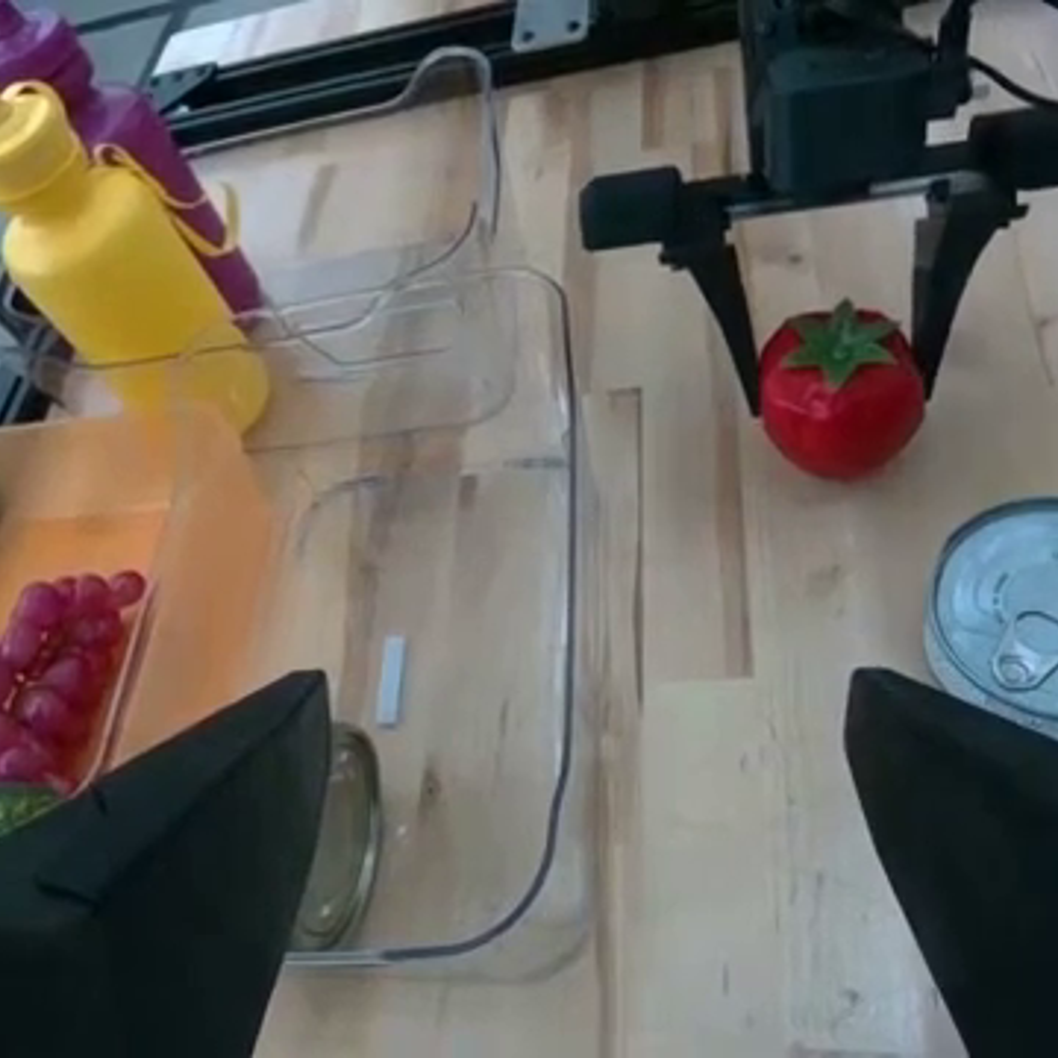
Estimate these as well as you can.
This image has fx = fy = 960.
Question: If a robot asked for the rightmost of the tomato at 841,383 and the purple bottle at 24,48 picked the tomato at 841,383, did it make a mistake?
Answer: No

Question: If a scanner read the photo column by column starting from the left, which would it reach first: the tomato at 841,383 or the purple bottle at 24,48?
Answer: The purple bottle

